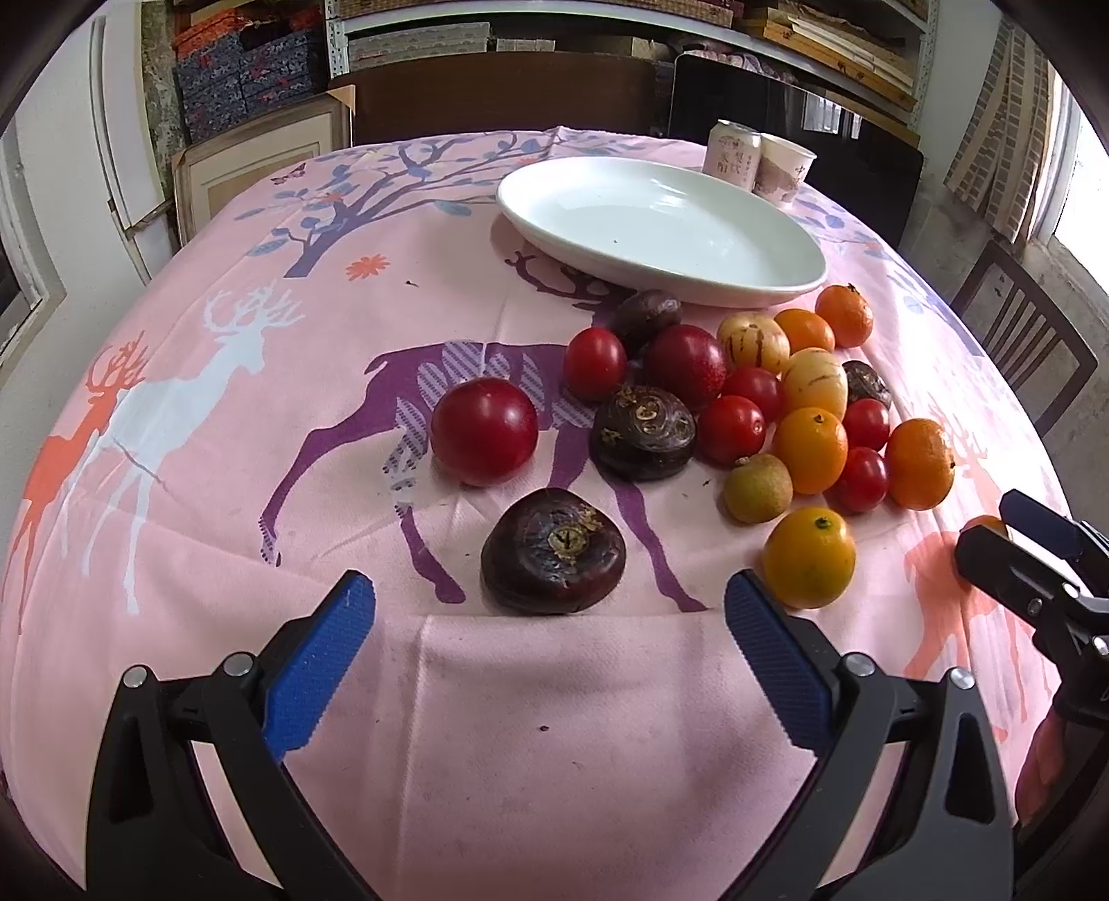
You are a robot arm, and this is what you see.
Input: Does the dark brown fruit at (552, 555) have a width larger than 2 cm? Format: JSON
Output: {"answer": true}
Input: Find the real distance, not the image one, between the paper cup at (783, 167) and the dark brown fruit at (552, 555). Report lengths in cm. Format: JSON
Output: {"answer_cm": 50.9}
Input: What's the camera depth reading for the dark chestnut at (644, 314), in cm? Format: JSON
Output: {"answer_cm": 18.2}
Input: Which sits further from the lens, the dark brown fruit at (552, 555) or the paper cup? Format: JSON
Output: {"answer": "paper cup"}
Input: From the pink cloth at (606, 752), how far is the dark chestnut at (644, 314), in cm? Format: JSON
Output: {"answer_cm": 17.5}
